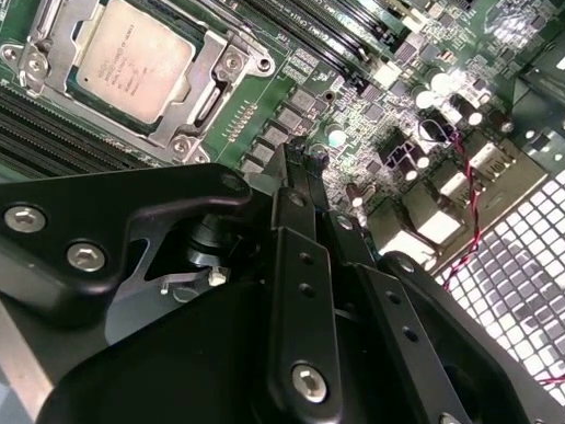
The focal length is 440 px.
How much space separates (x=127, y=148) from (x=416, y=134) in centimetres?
13.8

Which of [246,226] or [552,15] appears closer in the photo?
[246,226]

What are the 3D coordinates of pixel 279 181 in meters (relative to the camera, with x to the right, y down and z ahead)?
(-0.001, -0.010, 0.144)

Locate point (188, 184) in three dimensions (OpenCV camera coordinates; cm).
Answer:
(-2.3, -0.7, 10.4)

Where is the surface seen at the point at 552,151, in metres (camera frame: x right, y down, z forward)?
(0.112, -0.025, 0.184)

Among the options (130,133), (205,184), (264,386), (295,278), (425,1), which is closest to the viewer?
(264,386)

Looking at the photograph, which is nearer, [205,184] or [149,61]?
[205,184]

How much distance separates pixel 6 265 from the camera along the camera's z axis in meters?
0.065

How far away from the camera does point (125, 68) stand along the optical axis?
6.88 inches

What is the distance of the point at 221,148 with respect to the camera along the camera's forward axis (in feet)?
0.680

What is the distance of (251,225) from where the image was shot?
114 millimetres

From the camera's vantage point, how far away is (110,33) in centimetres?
16.7

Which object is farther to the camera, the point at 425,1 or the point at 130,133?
the point at 130,133

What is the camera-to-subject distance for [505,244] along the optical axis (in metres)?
0.185

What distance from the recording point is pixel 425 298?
0.111 metres

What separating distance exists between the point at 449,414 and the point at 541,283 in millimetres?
115

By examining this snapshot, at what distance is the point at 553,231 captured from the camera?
169mm

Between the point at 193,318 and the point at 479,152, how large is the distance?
0.542 feet

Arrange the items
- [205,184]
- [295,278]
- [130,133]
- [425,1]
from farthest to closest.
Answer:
[130,133] > [425,1] > [205,184] > [295,278]

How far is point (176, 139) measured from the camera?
0.197 meters

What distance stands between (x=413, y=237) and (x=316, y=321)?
0.139m

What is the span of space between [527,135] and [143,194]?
0.577 feet
